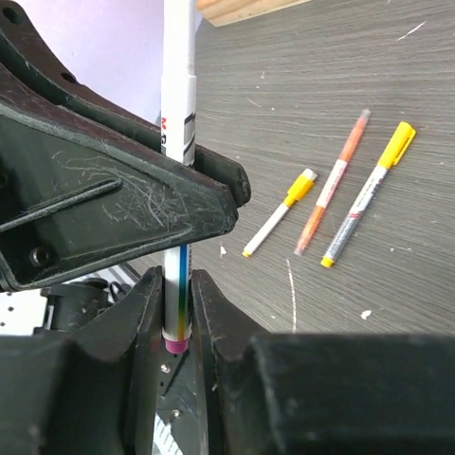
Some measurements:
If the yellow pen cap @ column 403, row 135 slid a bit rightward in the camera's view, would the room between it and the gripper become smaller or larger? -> larger
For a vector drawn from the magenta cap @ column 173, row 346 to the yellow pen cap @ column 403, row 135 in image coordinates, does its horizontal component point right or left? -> right
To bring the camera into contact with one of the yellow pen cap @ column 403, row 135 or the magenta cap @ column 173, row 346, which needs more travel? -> the yellow pen cap
